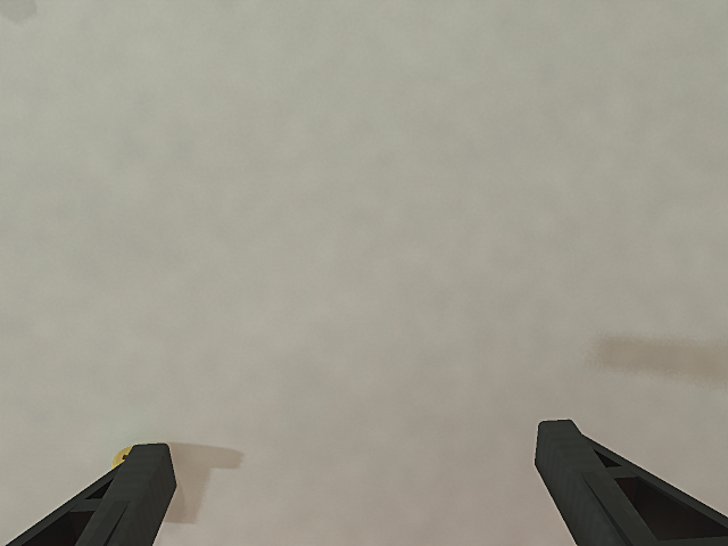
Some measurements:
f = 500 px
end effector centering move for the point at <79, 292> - left by 3 inches / up by 0 inches
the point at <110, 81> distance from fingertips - 4 inches
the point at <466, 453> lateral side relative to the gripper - right
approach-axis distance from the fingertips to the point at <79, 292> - 2 inches
